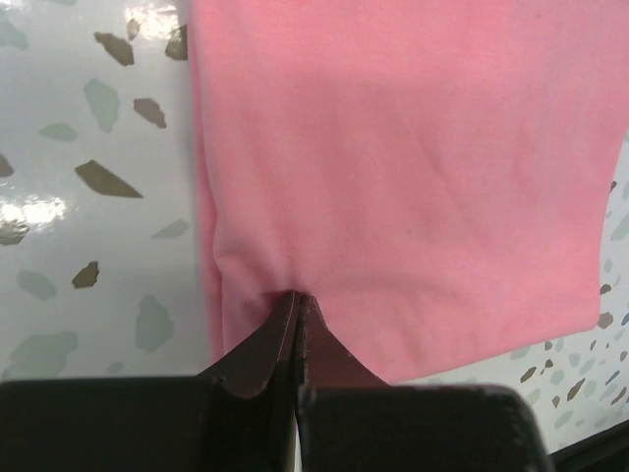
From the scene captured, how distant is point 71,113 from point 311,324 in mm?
88

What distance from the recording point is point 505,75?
154 millimetres

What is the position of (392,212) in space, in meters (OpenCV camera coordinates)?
(0.028, -0.010, 0.152)

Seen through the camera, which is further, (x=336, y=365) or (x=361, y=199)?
(x=361, y=199)

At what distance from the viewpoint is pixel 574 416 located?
0.971 ft

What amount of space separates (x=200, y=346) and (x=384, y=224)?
0.09 meters

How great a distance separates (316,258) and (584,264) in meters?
0.15

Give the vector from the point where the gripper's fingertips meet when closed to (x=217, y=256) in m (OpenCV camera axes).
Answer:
(-0.027, -0.019, -0.017)

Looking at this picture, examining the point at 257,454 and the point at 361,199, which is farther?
the point at 361,199

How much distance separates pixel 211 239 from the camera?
13.2cm

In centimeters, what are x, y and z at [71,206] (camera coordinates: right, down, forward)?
(-7.3, -0.9, 11.2)

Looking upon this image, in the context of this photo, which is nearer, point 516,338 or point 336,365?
point 336,365

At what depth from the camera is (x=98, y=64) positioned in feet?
0.34

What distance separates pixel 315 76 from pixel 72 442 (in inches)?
4.74

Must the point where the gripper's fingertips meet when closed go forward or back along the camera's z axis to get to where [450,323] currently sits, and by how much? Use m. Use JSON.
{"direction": "forward", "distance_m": 0.028}

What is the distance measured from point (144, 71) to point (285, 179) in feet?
0.17

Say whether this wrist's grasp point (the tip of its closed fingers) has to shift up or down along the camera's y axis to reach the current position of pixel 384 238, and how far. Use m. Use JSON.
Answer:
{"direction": "up", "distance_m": 0.025}

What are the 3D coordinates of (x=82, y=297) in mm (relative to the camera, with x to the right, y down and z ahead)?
(-76, 19, 121)

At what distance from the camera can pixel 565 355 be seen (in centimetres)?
25.8

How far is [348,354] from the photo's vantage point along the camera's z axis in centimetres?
8.8

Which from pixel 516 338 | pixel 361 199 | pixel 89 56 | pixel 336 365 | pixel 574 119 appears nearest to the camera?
pixel 336 365

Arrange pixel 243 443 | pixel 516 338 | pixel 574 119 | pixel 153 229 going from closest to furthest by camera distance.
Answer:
pixel 243 443 → pixel 153 229 → pixel 574 119 → pixel 516 338

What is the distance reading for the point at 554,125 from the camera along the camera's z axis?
171 millimetres

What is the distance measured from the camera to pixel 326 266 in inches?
5.81

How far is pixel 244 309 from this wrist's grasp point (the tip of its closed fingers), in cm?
2.1

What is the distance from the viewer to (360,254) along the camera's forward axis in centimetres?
15.1
